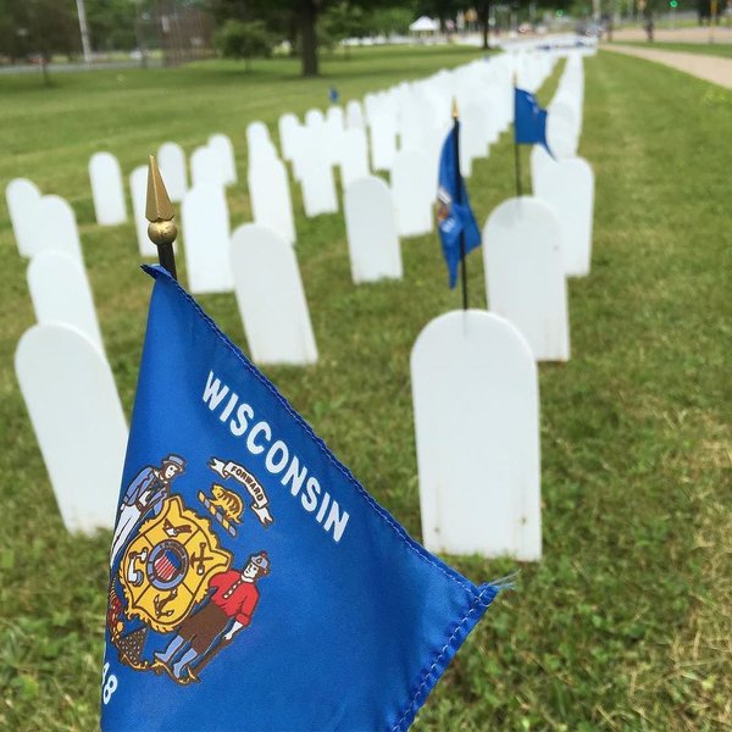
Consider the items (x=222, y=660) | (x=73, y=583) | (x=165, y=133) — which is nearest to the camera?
(x=222, y=660)

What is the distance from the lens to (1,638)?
2672 mm

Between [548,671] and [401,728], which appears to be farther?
[548,671]

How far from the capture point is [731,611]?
2.47 metres

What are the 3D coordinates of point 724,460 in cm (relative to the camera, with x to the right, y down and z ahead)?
(145, 38, 328)

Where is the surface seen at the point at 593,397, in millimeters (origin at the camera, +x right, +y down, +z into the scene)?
(1099, 150, 3928)

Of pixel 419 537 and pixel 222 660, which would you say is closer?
pixel 222 660

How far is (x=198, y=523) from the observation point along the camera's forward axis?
49.9 inches

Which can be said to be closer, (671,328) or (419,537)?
(419,537)

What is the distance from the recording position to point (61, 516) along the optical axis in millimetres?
3299

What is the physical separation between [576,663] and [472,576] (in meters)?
0.51

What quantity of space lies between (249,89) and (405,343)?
25.6 metres

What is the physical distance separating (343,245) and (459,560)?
191 inches

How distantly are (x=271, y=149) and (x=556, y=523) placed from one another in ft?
20.8

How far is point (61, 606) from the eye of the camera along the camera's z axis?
9.14 ft

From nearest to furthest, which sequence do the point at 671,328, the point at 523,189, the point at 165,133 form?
the point at 671,328, the point at 523,189, the point at 165,133

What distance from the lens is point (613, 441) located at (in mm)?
3498

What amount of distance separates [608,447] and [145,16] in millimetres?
64091

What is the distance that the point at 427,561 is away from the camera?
4.13 ft

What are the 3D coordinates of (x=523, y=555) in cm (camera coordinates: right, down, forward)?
(55, 66, 282)

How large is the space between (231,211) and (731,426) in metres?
6.44

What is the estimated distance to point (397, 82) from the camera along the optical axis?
27156 millimetres

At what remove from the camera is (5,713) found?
2.38 metres
